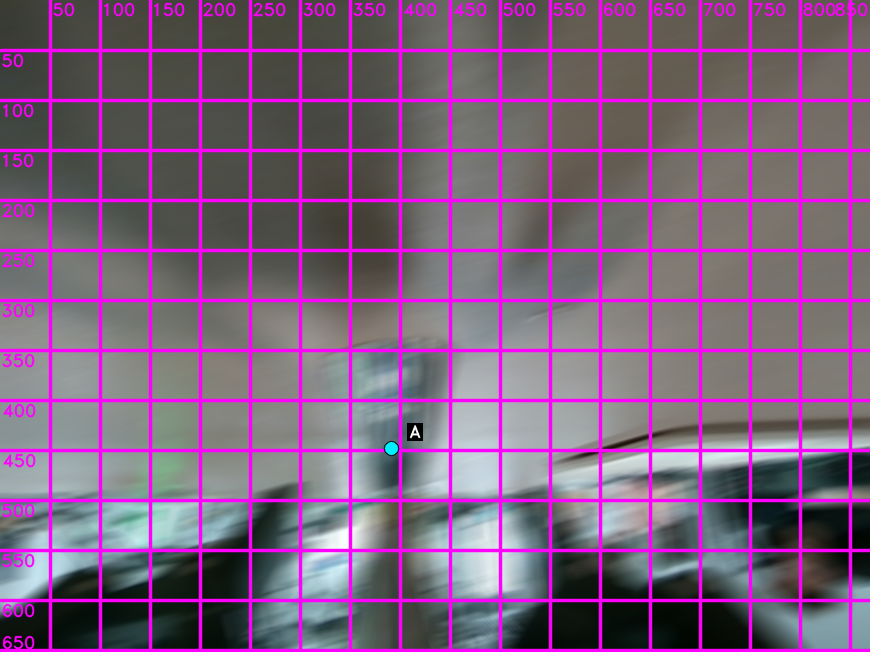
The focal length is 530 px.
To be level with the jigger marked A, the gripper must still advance 1.2 cm.
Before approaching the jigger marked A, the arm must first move 0.6 cm to the left and 2.2 cm up.
